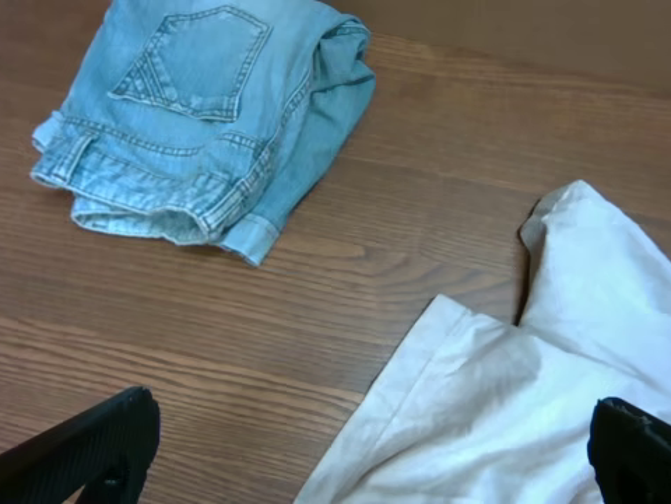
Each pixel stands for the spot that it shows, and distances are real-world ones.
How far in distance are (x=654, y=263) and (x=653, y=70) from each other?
219 millimetres

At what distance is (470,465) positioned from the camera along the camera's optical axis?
1.077 ft

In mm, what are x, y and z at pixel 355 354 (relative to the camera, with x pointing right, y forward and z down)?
(17, 366, 83)

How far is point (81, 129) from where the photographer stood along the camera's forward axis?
15.52 inches

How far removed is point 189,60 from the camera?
0.437 metres

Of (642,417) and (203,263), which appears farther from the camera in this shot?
(203,263)

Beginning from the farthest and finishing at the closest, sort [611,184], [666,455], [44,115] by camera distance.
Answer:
[44,115] → [611,184] → [666,455]

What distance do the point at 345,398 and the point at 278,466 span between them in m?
0.068

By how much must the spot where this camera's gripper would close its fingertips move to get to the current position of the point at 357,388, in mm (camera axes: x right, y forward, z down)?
(10, 261, 73)

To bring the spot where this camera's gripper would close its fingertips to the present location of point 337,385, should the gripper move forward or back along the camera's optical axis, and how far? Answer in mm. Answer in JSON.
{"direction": "forward", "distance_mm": 262}

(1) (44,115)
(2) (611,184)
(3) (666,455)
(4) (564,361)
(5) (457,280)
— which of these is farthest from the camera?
(1) (44,115)

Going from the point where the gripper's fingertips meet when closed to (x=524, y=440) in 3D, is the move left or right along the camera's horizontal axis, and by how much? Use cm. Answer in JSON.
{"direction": "right", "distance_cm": 13.6}

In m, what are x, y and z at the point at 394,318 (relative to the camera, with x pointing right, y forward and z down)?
(0.050, 0.377, 0.055)

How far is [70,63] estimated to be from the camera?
48.6cm

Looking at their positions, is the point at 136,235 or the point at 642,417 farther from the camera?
the point at 136,235

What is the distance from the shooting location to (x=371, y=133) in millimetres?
448

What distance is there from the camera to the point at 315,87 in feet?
1.456

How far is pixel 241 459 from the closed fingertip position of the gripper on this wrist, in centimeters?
28.2

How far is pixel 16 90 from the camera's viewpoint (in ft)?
1.553

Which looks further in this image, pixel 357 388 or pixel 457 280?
pixel 457 280

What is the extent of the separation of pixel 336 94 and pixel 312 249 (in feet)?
0.500

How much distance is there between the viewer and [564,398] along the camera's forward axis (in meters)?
0.335

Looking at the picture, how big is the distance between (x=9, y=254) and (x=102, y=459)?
40.2 centimetres

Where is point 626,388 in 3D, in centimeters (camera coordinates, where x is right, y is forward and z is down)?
(22.5, 32.9, 10.6)

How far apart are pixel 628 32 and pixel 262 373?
457 millimetres

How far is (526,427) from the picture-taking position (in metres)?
0.336

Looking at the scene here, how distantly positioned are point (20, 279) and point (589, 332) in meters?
0.476
